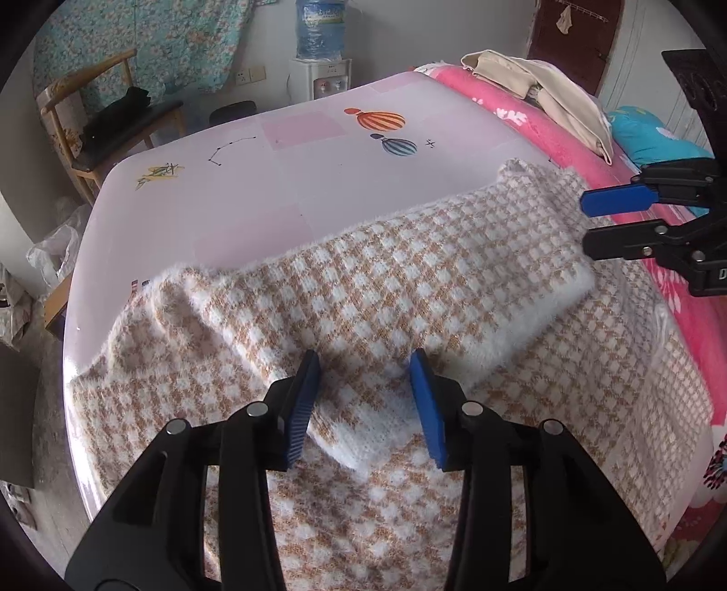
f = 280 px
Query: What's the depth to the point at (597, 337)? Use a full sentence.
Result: The z-distance from the camera to the point at (597, 337) is 135 mm.
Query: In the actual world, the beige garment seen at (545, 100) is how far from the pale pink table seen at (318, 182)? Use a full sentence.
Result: The distance of the beige garment seen at (545, 100) from the pale pink table seen at (318, 182) is about 457 mm.
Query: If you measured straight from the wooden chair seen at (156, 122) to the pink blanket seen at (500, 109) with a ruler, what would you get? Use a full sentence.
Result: The segment joining the wooden chair seen at (156, 122) and the pink blanket seen at (500, 109) has a length of 947 mm.
